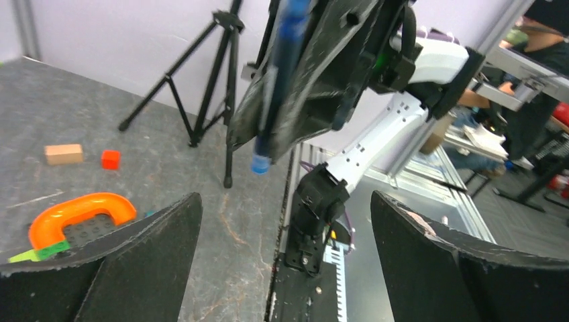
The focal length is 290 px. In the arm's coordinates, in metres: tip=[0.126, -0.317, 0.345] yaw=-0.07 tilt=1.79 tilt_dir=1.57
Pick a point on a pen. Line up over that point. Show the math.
Pen: pixel (278, 67)
Spot straight below the gripper: below the image
Error right in the image ≈ -0.022 m
Error up in the image ≈ -0.001 m
Image right, in the arm's axes = (cos(yaw), sin(yaw)) = (cos(-0.07), sin(-0.07)) = (0.998, -0.070)
Image up, in the arm's axes = (-sin(yaw), cos(yaw)) = (0.070, 0.998)
Move = error right · image right + error up · image up = -0.022 · (0.998, -0.070) + (-0.001) · (0.070, 0.998) = (-0.022, 0.001) m
Target = tip + move = (0.126, -0.317) + (-0.022, 0.001) = (0.104, -0.316) m
Distance to move = √((-0.022)² + 0.001²) = 0.022 m
Already lined up (within 0.02 m)? 0.022 ≥ 0.02, so no
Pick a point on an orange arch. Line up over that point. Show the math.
Orange arch: pixel (80, 212)
Spot straight below the gripper: below the image
Error right in the image ≈ -0.228 m
Error up in the image ≈ 0.191 m
Image right, in the arm's axes = (cos(yaw), sin(yaw)) = (cos(-0.07), sin(-0.07)) = (0.998, -0.070)
Image up, in the arm's axes = (-sin(yaw), cos(yaw)) = (0.070, 0.998)
Move = error right · image right + error up · image up = -0.228 · (0.998, -0.070) + 0.191 · (0.070, 0.998) = (-0.214, 0.207) m
Target = tip + move = (0.126, -0.317) + (-0.214, 0.207) = (-0.088, -0.110) m
Distance to move = √((-0.214)² + 0.207²) = 0.298 m
Already lined up (within 0.02 m)? 0.298 ≥ 0.02, so no
